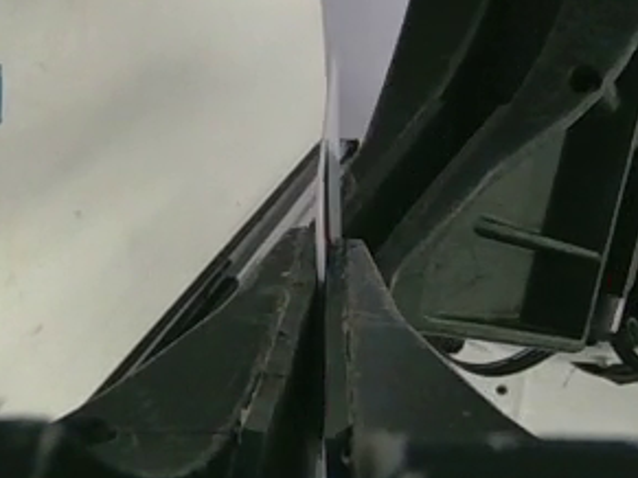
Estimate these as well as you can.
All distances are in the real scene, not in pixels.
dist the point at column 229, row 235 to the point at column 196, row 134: 0.088m
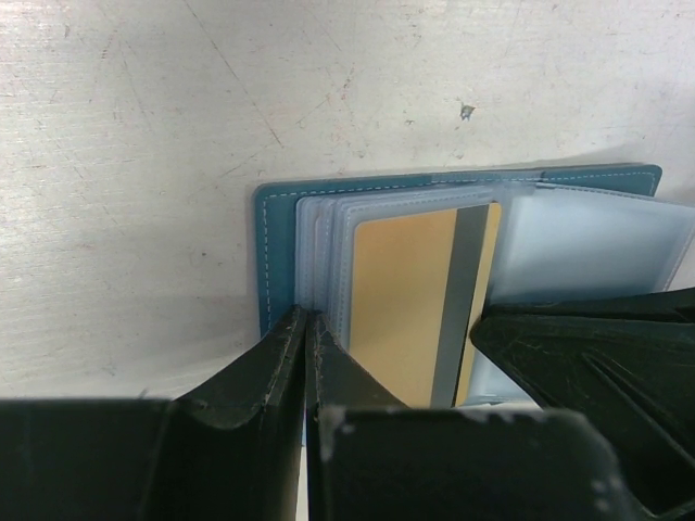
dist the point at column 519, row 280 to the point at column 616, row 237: 0.039m
